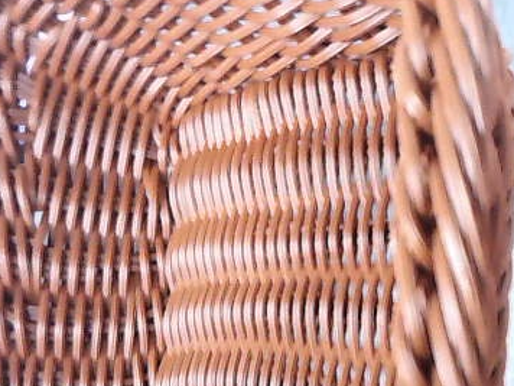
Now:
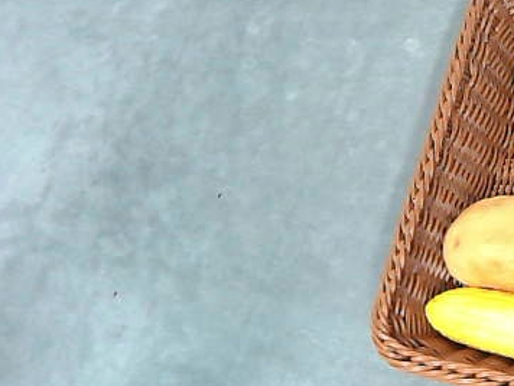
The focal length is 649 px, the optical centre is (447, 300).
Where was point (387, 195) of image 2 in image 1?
out of view
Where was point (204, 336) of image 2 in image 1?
out of view
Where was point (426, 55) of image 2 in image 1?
hidden
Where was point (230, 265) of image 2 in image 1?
out of view
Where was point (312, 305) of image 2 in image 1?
out of view
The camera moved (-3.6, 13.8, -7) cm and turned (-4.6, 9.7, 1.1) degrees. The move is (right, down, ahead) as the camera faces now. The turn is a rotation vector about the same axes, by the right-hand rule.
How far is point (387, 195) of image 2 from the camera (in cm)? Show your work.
Match in image 1: out of view, so can't triangulate
Depth by eye ≈ 49.9 cm
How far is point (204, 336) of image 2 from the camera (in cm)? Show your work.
Match in image 1: out of view, so can't triangulate
Depth by eye ≈ 51.4 cm
